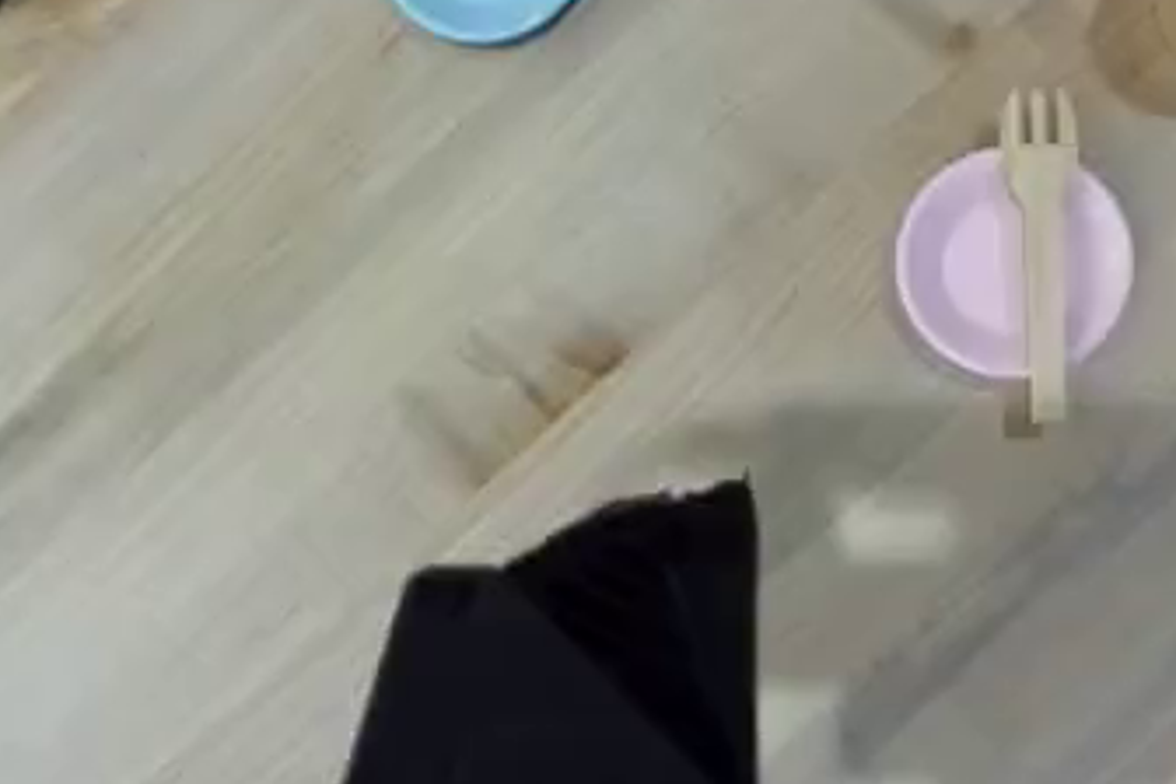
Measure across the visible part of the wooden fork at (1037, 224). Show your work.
Physical span ≈ 11.7 cm
Edge pixels: (1037, 89), (1037, 428)
Span in pixels = 428 − 89 = 339 px
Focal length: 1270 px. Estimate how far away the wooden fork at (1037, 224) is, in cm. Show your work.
Distance from the camera = focal length × physical span ÷ span in pixels = 1270 × 11.7 ÷ 339 = 43.8 cm
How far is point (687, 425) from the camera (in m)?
0.447
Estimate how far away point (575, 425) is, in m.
0.450
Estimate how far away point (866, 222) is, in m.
0.448
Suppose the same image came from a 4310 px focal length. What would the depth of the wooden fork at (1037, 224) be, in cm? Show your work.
Distance from the camera = focal length × physical span ÷ span in pixels = 4310 × 11.7 ÷ 339 = 148.8 cm
